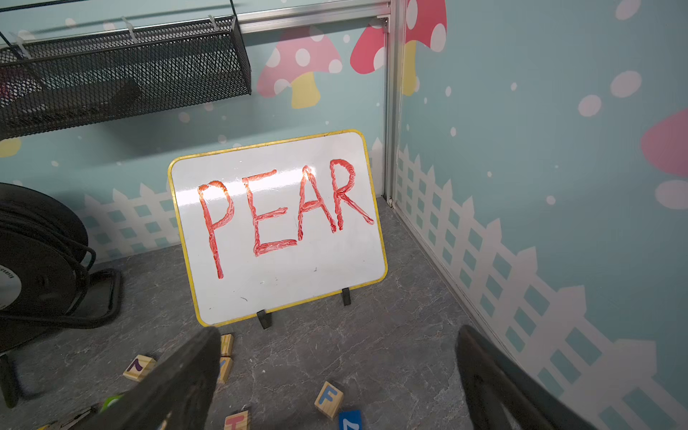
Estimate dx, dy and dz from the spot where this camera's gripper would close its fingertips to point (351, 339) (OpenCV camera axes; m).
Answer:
(0.022, 0.157, 0.314)

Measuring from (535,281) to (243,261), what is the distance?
45.3 cm

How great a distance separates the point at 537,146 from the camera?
291 millimetres

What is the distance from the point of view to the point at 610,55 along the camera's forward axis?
0.692 feet

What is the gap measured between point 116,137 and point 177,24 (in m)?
0.274

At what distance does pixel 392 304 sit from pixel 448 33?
451 mm

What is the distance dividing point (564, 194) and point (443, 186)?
235 millimetres

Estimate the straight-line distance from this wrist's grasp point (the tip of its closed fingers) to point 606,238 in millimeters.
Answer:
308

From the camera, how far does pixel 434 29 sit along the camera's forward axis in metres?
0.431

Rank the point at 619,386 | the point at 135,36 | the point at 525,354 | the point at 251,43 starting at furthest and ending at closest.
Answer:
the point at 251,43 → the point at 135,36 → the point at 525,354 → the point at 619,386

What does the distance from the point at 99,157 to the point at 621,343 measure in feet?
2.980

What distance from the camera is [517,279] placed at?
0.362m

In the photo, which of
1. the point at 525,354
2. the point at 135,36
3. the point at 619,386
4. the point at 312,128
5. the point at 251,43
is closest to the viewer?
the point at 619,386

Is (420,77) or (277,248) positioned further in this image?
(420,77)

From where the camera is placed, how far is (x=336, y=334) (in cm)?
41.9

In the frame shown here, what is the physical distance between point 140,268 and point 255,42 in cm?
56.2

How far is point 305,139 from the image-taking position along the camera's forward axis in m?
0.448

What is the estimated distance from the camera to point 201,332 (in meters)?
0.088

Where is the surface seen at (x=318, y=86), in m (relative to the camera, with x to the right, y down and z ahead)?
(-0.047, -0.274, 0.578)

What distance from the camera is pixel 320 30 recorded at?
52.7 cm

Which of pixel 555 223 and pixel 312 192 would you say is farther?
pixel 312 192

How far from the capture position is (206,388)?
8.2 centimetres

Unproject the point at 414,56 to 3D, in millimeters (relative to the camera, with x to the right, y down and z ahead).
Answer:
(161, -301, 510)

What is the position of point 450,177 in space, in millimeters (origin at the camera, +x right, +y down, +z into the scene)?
(220, -56, 472)

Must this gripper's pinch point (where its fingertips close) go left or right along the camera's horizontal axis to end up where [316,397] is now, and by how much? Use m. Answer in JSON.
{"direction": "left", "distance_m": 0.033}

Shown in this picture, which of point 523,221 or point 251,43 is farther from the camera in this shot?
point 251,43

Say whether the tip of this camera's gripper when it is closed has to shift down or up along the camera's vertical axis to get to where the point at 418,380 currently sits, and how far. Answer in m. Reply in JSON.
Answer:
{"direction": "down", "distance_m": 0.185}
